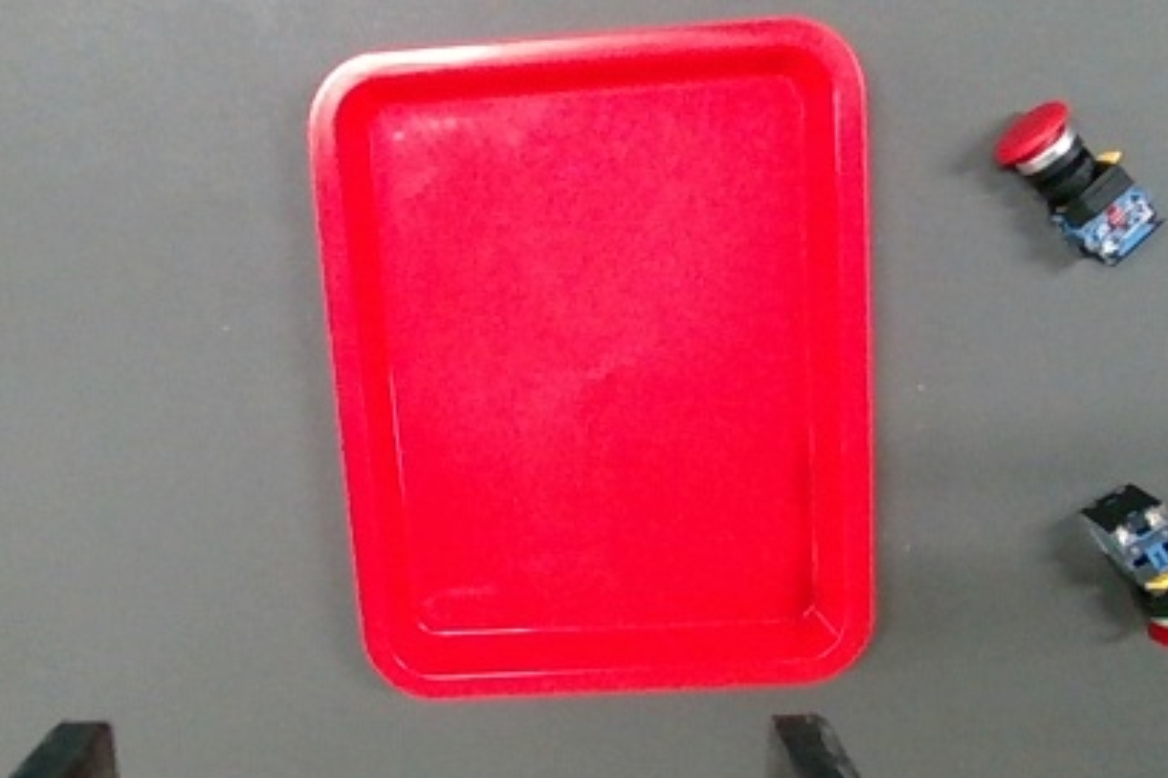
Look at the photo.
**Question:** What's the range from the camera to the red tray?
**Answer:** ~579 mm

**Question:** Tell me the width of the red tray in the real world.
**Answer:** ~268 mm

